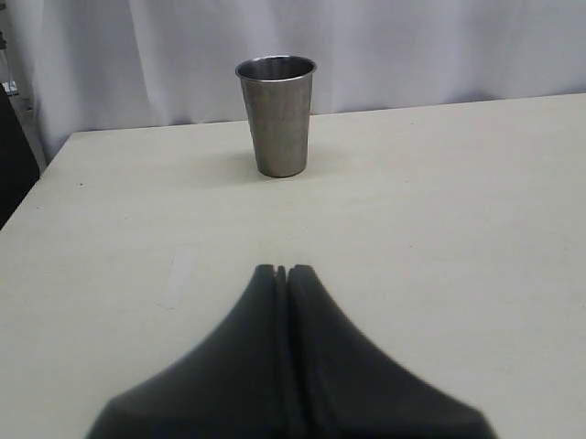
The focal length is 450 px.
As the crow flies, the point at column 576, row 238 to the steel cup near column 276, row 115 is 305 mm.
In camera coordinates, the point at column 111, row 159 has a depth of 585 mm.
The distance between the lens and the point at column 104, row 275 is 395 mm.
